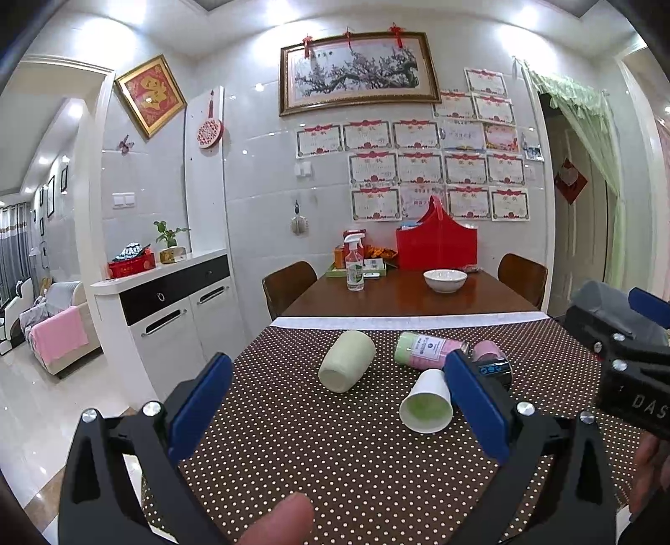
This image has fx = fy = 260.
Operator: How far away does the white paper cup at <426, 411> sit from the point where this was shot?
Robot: 0.323 m
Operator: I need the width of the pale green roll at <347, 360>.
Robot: 0.074 m
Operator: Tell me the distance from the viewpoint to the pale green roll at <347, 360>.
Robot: 0.419 m
